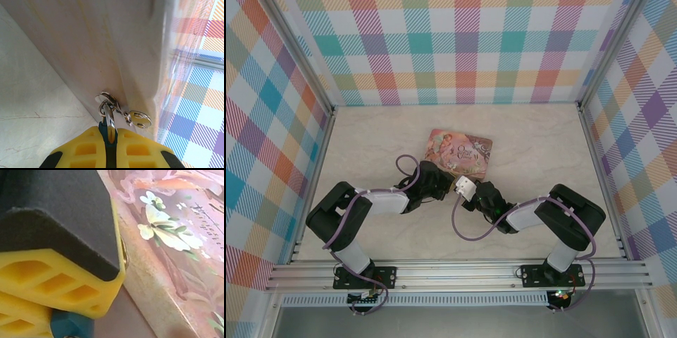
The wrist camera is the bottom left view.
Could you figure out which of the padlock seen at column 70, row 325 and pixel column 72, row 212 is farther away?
the padlock seen at column 70, row 325

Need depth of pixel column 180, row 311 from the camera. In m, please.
0.098m

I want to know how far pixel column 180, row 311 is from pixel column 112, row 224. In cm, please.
3.9cm

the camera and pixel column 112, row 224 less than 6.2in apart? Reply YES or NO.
YES

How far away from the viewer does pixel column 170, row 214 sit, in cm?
13.5cm

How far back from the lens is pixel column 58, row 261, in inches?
2.5in

